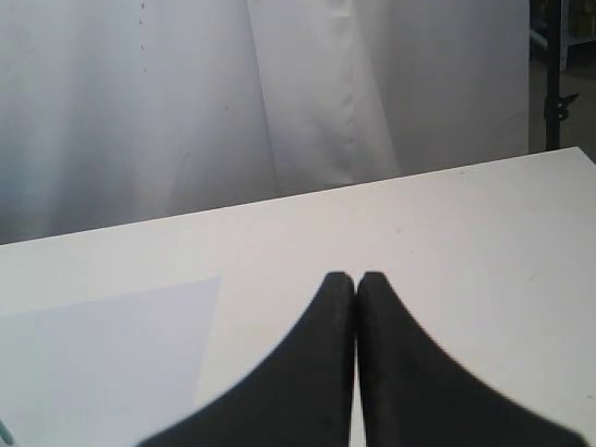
Prompt: To aim at the paper at column 100, row 373, where should the TCP go, across and up or down? Report lengths in cm.
Response: left 20.8 centimetres, down 23.1 centimetres

Prompt: From the camera, how far is the paper at column 100, row 373? Report lengths in cm.
Response: 46.0 centimetres

